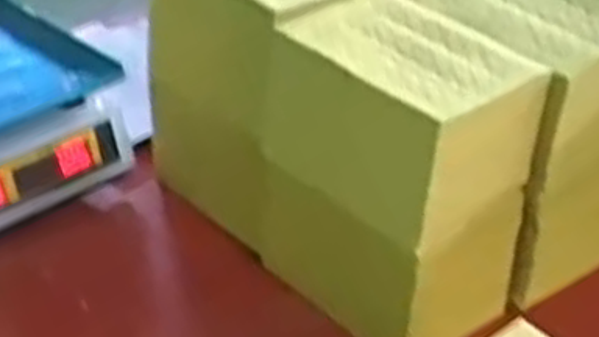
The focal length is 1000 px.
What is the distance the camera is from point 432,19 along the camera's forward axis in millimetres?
713

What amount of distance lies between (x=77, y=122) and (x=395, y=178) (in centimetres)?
32.0

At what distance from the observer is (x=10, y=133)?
2.670 ft

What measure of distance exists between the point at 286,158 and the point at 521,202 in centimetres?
17.3

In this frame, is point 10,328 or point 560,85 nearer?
point 560,85

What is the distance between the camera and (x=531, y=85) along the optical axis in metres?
0.670

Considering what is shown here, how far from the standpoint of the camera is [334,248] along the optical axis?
724 mm

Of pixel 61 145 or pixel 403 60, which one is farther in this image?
pixel 61 145

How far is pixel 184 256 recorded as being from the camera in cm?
82.7

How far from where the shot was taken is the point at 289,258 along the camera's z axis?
0.769 meters

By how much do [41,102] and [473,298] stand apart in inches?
15.41

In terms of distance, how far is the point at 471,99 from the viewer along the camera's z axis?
0.631m

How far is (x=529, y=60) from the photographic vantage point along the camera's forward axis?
2.251ft

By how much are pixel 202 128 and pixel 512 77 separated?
0.840ft

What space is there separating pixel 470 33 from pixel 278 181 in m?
0.176

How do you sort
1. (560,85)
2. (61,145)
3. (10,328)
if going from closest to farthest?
(560,85)
(10,328)
(61,145)

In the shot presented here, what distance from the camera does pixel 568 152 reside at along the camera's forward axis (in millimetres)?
771

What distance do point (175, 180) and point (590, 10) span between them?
369 mm

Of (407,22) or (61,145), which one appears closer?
(407,22)

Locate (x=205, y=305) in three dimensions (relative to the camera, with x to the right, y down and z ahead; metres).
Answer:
(-0.073, 0.106, 0.776)

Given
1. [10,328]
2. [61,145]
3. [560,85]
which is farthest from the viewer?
[61,145]

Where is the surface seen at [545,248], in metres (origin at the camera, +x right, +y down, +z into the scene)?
(0.204, 0.067, 0.830)

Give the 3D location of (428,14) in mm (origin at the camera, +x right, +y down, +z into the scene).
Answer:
(92, -110, 719)
